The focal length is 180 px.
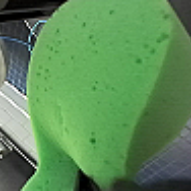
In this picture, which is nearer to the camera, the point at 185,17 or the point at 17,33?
the point at 185,17

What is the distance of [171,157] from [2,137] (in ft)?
2.945

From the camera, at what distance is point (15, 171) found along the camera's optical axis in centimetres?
90.6

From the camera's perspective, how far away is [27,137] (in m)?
1.051

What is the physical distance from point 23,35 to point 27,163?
705mm

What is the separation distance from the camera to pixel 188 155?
82.9 cm

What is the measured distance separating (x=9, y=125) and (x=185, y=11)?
1.052 meters

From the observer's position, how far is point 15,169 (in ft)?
2.991

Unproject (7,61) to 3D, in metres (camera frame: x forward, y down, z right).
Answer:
(0.643, -0.131, -0.341)

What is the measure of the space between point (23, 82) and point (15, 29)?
39.2 cm

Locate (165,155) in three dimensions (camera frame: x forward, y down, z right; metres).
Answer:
(0.873, 0.274, 0.314)

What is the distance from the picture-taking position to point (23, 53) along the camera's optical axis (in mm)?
1030

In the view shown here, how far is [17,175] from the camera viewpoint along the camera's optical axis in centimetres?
89.7

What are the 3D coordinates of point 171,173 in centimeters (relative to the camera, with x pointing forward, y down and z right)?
(90.1, 36.8, 35.1)

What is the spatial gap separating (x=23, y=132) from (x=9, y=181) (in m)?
0.292

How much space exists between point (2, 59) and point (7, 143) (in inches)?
23.21

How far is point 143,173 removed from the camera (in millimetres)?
974

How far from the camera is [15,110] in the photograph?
1.142 metres

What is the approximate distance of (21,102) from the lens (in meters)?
1.190
